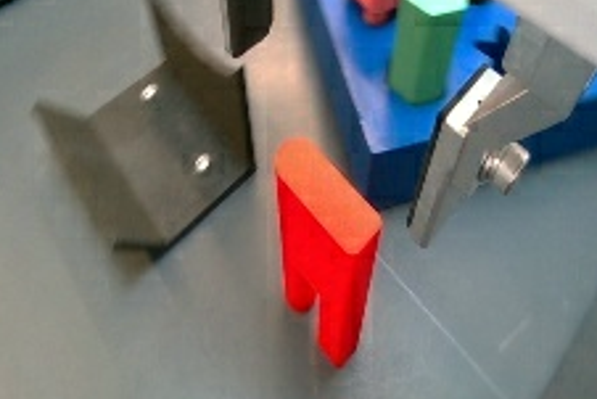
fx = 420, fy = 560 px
greater camera distance (the red block seen at (328, 231), the blue board seen at (384, 136))	The blue board
3D dist the red block seen at (328, 231) to the blue board seen at (384, 136)	10.6 centimeters
true length of the red block seen at (328, 231)	9.9 centimeters
